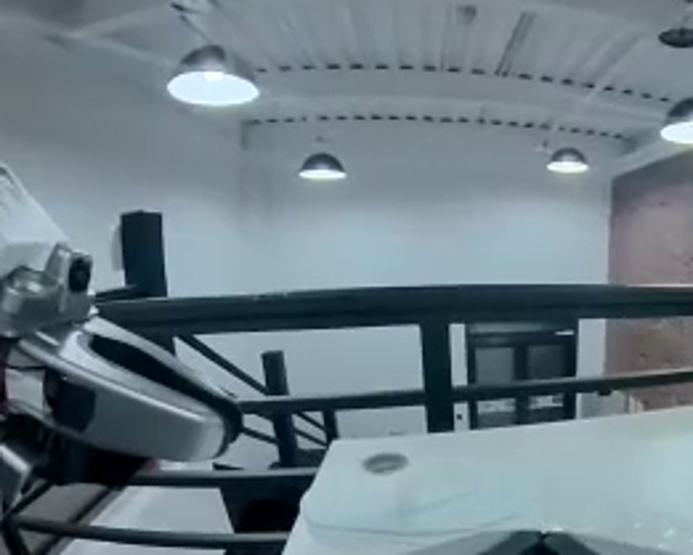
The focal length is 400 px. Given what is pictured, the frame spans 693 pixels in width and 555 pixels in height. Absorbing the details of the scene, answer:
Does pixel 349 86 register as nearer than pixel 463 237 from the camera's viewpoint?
Yes

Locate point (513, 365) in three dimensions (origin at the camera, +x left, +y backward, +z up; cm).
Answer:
(-251.5, -582.0, -136.7)

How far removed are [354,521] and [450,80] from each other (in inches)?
174.32

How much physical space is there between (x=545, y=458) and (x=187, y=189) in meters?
4.989

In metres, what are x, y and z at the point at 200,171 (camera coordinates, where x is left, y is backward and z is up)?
(1.733, -5.069, 1.215)

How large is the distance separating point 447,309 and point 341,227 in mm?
5185

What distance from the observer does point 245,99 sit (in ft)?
8.338

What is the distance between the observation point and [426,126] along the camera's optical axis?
5.626 metres

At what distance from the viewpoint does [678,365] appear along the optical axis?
3507mm

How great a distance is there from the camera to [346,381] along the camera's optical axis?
5.438 meters

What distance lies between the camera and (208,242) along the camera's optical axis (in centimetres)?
520.5

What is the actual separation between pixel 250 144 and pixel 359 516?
241.40 inches

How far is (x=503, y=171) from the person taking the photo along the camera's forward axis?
5509mm

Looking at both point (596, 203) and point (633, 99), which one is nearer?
point (633, 99)

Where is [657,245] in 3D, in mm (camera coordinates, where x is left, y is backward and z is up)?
(-3815, -4067, 538)

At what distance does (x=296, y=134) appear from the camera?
5922 millimetres

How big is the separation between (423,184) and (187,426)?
5.765 m

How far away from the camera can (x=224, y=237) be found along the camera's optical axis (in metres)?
5.492

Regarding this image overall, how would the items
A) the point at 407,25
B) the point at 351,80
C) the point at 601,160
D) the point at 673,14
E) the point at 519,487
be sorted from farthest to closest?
1. the point at 601,160
2. the point at 351,80
3. the point at 407,25
4. the point at 673,14
5. the point at 519,487

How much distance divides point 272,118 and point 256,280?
7.160ft

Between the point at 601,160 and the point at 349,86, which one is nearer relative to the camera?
the point at 349,86

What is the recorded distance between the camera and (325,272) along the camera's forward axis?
5.982 meters

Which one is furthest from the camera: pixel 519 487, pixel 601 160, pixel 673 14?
pixel 601 160
